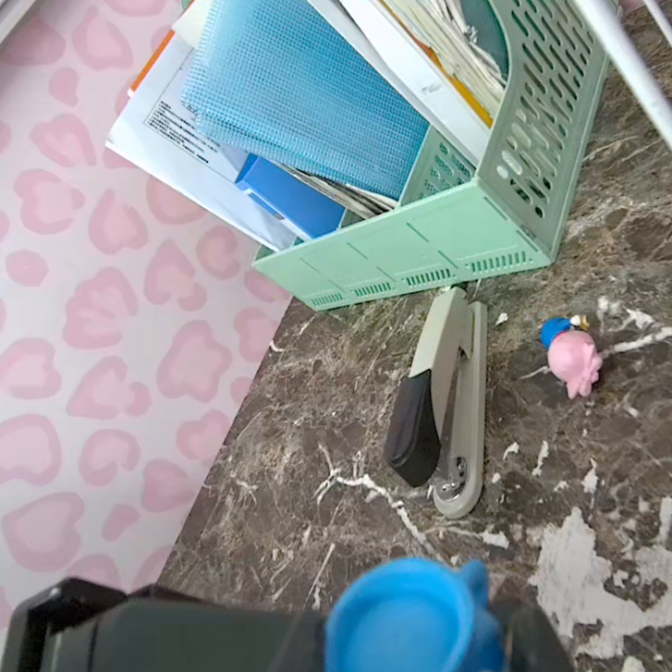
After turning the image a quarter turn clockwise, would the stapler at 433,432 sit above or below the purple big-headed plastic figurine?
above
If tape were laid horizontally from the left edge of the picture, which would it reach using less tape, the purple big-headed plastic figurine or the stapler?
the stapler
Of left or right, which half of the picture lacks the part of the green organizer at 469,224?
left
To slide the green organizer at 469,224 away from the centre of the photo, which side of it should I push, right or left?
left
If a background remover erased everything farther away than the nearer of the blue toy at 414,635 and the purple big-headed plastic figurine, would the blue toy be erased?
no
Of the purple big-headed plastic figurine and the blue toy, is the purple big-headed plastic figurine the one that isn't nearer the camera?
yes
